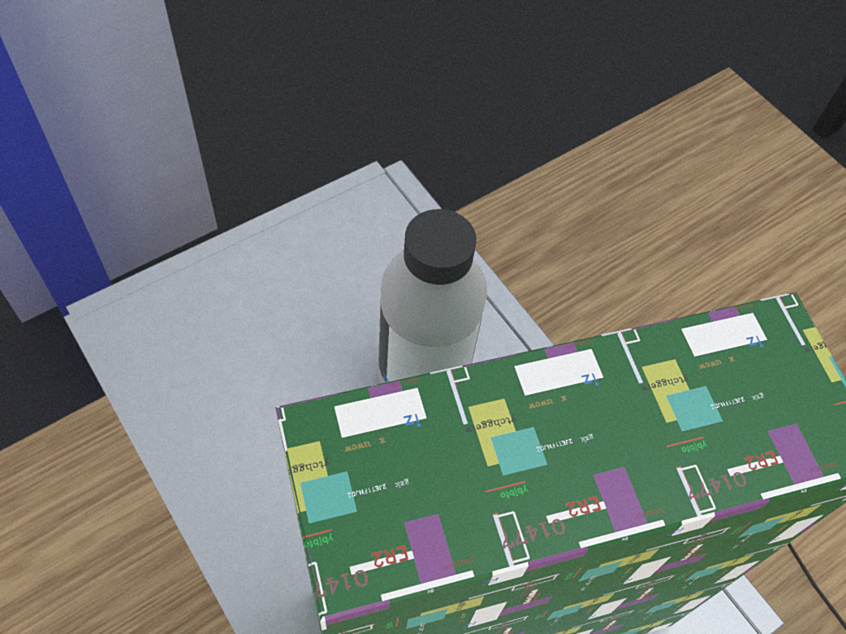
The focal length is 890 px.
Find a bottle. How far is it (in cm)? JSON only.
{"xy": [431, 298], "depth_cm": 38.0}
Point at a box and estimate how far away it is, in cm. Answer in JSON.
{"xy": [570, 478], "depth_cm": 23.3}
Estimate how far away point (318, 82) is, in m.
2.389
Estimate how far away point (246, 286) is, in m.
0.498
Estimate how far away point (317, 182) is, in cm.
221.4
